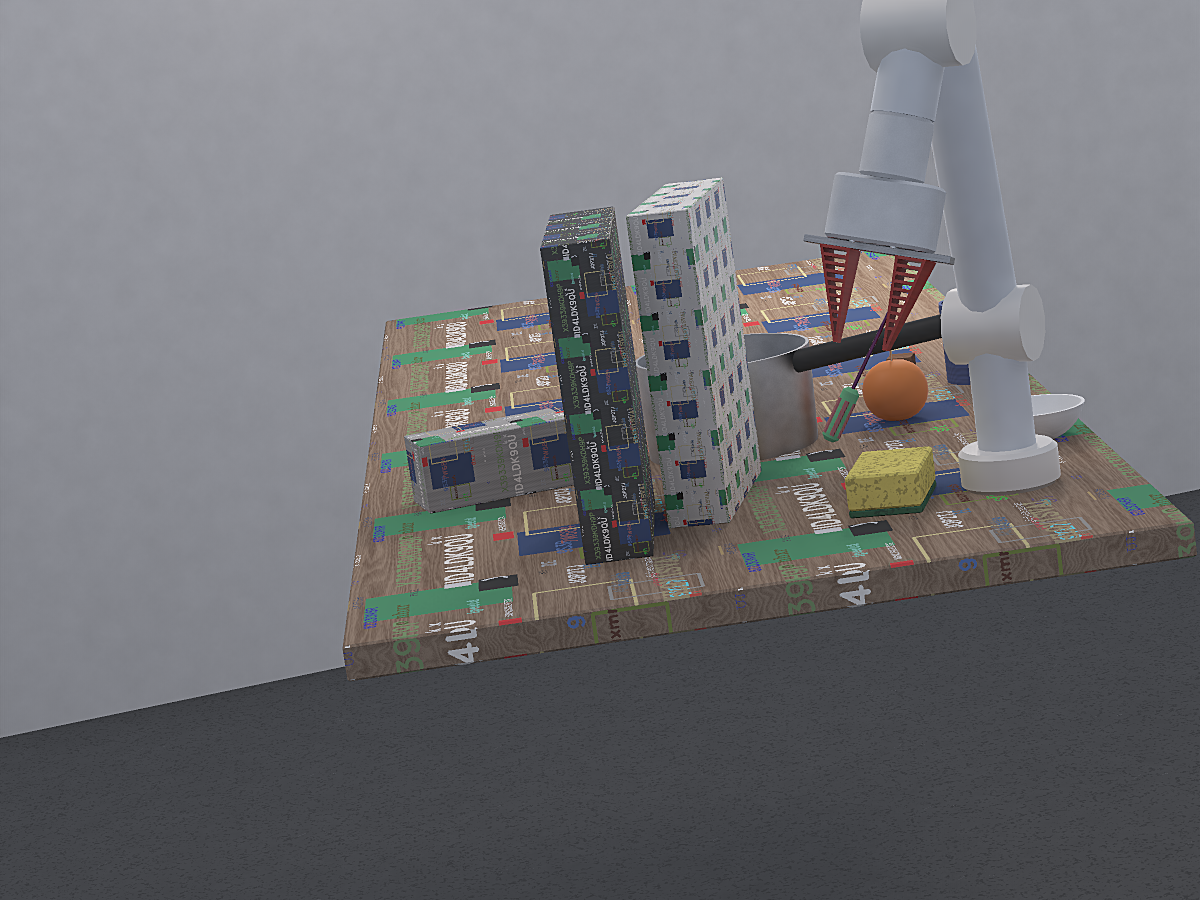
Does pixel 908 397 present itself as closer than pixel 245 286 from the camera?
Yes

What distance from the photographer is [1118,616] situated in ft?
18.25

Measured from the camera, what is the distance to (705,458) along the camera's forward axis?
2678 mm

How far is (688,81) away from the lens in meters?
5.98

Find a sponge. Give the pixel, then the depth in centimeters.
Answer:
(890,482), 262.4 centimeters

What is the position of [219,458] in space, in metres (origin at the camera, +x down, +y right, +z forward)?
(0.016, -0.720, 5.845)

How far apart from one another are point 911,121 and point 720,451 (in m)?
0.42

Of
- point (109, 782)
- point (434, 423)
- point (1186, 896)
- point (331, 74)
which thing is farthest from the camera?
point (331, 74)

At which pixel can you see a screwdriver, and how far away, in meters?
[847,400], 2.393 meters

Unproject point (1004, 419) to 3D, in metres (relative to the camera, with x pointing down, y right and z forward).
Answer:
(-0.026, 0.346, 2.646)

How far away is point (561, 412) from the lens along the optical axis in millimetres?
2950

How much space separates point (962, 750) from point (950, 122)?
8.164 feet

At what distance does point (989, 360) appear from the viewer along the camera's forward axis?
8.654 ft

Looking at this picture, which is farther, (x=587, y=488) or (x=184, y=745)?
(x=184, y=745)

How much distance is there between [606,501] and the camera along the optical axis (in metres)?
2.60

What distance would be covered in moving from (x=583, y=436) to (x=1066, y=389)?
3842 millimetres

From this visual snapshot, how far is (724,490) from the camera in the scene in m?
2.68

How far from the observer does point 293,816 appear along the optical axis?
5.08 metres

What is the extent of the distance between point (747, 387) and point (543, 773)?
2362 mm
